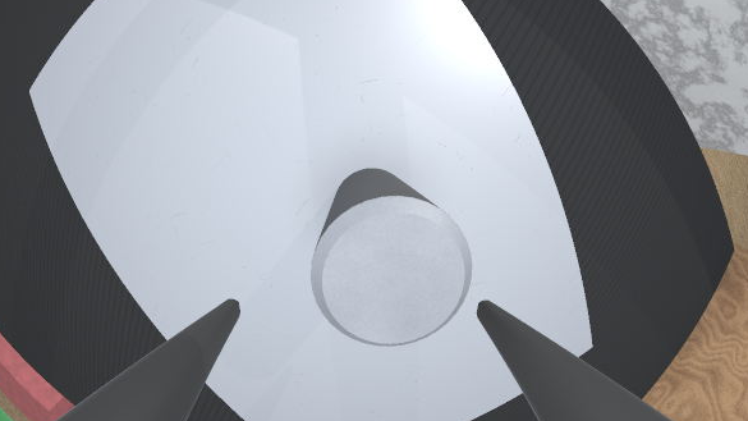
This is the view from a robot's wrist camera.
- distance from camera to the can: 0.093m.
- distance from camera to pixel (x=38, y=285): 0.251m.
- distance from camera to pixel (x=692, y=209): 0.220m.
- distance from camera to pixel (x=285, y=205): 0.222m.
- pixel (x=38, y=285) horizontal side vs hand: Left.
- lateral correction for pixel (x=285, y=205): Left.
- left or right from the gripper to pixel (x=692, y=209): Right.
